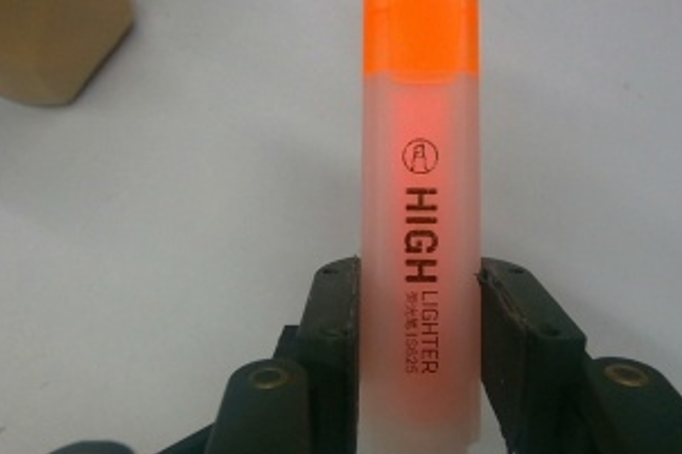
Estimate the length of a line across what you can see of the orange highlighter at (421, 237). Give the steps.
Physical size ~ 2.2 cm
Endpoints: (362, 237), (477, 237)
Size in pixels = 477 - 362 = 115 px
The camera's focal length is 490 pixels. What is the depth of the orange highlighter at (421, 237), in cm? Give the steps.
Distance = focal length * physical size / size in pixels = 490 * 2.2 / 115 = 9.4 cm
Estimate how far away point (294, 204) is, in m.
0.171
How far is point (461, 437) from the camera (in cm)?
9.3
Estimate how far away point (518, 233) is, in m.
0.166
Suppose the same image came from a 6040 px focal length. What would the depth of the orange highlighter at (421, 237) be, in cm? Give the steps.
Distance = focal length * physical size / size in pixels = 6040 * 2.2 / 115 = 115.5 cm
